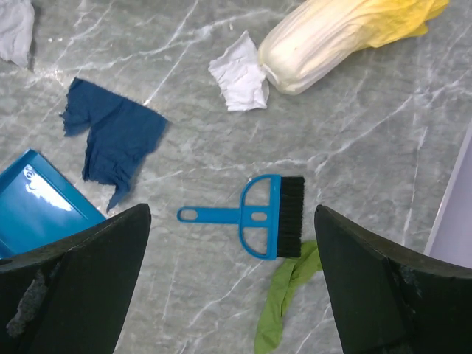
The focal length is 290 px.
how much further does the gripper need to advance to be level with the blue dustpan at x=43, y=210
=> 0.10 m or so.
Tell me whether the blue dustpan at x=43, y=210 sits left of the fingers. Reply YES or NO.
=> YES
